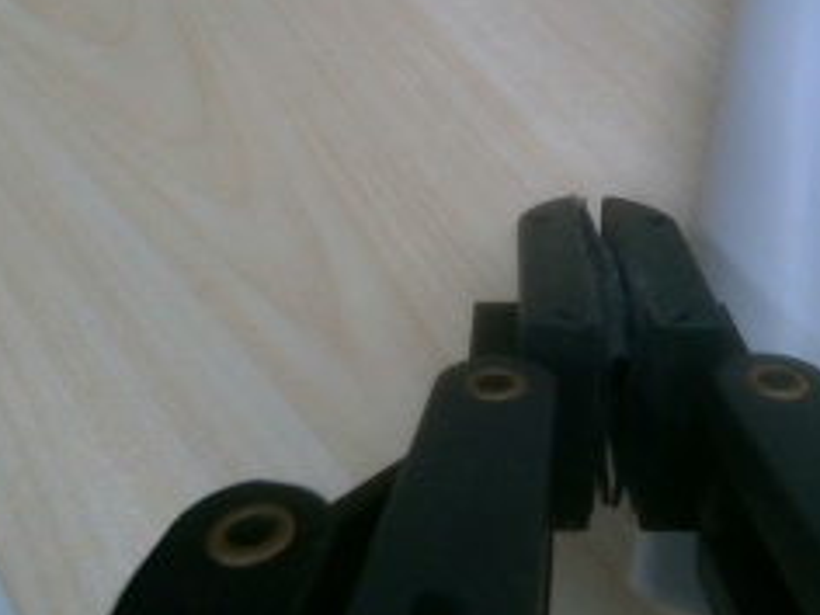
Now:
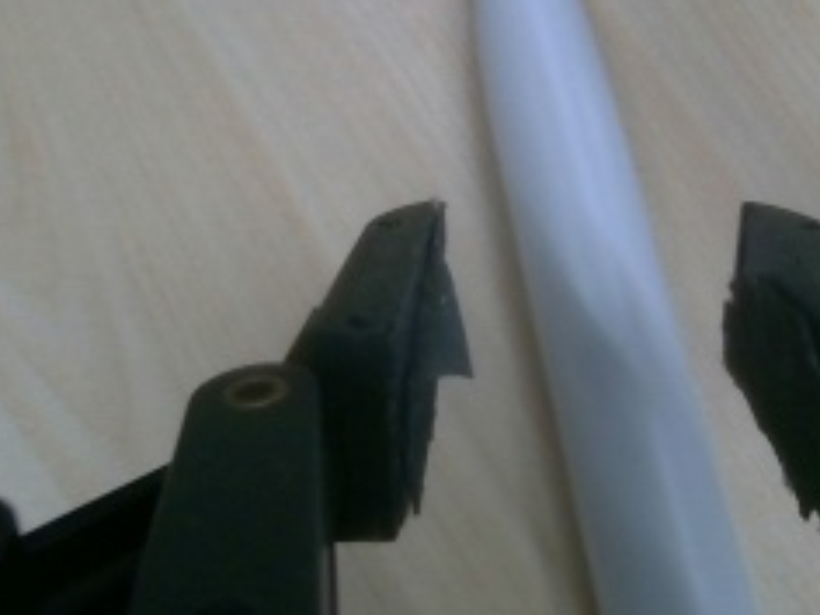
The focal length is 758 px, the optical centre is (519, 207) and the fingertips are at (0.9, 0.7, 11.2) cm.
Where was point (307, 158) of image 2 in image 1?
[486, 26]
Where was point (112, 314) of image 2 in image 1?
[308, 208]
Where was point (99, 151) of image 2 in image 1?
[273, 57]
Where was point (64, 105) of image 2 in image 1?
[235, 23]
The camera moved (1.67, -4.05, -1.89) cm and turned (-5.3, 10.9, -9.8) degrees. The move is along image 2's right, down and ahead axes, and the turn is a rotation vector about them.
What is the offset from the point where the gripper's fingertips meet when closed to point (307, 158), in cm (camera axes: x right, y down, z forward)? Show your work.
Same point in image 1: (486, 26)
Lens distortion: small
Without the rotation = (486, 26) rotated by (5.3, -10.9, 9.8) degrees = (376, -71)
Shift in y = -71 - 158 = -229 px
Pixels from centre = -71 - 207 = -278 px
Depth = (focal length * move down - pixels from centre * move ahead) / shift = (758 * (-4.05) - (-278) * (-1.89)) / (-229) = (-3069.9 - 525.42) / (-229) = -3595.32 / (-229) = 15.7 cm
Right of the camera = (x - centre x) * depth / focal length = (307 - 519) * 15.7 / 758 = -4.4 cm
Down from the camera = (y - centre y) * depth / focal length = (158 - 207) * 15.7 / 758 = -1.0 cm
Offset = (right, down, depth) - fingertips = (-4.4, -1.0, 15.7) - (0.9, 0.7, 11.2) = (-5.3, -1.7, 4.5) cm
Is that point where the fingertips would close? no
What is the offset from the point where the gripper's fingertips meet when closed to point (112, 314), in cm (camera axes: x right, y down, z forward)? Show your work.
Same point in image 1: (308, 208)
Lens distortion: small
Without the rotation = (308, 208) rotated by (5.3, -10.9, 9.8) degrees = (150, 83)
Shift in y = 83 - 314 = -231 px
Pixels from centre = 83 - 207 = -124 px
Depth = (focal length * move down - pixels from centre * move ahead) / shift = (758 * (-4.05) - (-124) * (-1.89)) / (-231) = (-3069.9 - 234.36) / (-231) = -3304.26 / (-231) = 14.3 cm
Right of the camera = (x - centre x) * depth / focal length = (112 - 519) * 14.3 / 758 = -7.7 cm
Down from the camera = (y - centre y) * depth / focal length = (314 - 207) * 14.3 / 758 = 2.0 cm
Offset = (right, down, depth) - fingertips = (-7.7, 2.0, 14.3) - (0.9, 0.7, 11.2) = (-8.6, 1.3, 3.1) cm
Is that point where the fingertips would close? no
